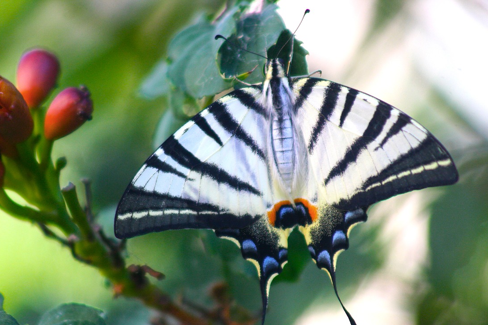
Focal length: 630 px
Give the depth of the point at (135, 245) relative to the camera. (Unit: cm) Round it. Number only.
17

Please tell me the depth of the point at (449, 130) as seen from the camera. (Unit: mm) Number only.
173

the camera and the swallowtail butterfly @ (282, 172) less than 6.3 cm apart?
no

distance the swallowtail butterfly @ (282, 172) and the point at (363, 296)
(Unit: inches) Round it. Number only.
2

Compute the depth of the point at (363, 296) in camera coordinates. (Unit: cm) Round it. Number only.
18

